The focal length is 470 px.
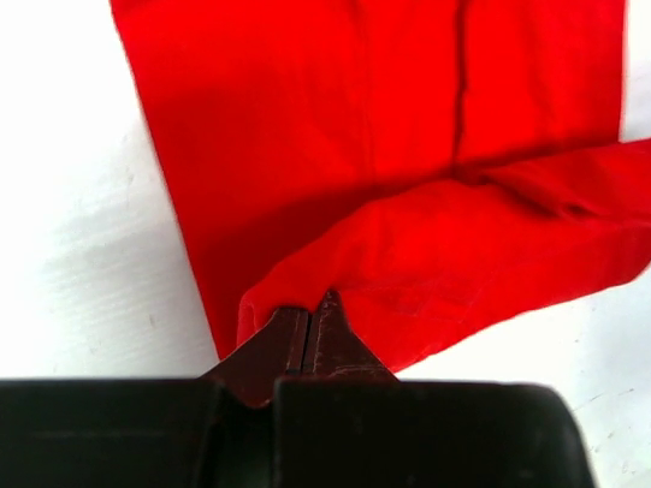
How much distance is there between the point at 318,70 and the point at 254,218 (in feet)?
0.23

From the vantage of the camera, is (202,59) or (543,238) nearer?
(202,59)

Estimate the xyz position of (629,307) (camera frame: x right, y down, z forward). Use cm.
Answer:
(22.0, 4.6, 33.5)

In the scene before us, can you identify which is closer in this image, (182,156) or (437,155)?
(182,156)

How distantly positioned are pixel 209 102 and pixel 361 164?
76 millimetres

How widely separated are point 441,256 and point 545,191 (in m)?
0.07

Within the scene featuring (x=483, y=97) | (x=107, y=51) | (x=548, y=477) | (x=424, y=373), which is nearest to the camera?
(x=548, y=477)

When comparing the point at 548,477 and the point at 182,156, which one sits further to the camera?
the point at 182,156

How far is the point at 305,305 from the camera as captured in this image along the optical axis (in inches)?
4.93

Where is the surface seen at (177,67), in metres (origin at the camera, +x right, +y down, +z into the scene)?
(-0.058, -0.069, 0.185)

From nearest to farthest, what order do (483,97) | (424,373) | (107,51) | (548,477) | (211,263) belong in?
(548,477)
(107,51)
(211,263)
(483,97)
(424,373)

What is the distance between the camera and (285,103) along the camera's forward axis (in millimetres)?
206

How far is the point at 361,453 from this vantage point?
31 mm

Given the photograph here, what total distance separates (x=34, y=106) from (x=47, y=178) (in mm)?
27

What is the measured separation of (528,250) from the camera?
25.0cm

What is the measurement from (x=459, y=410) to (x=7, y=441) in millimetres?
31

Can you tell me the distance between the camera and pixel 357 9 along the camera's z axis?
0.676 feet

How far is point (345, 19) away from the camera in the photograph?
0.20 metres

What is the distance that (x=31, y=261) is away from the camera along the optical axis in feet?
0.61

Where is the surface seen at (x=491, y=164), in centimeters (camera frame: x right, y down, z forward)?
(9.0, -4.3, 25.3)

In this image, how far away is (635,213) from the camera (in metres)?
0.25

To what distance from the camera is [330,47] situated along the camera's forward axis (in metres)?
0.21

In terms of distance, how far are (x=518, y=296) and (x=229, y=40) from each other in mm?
210
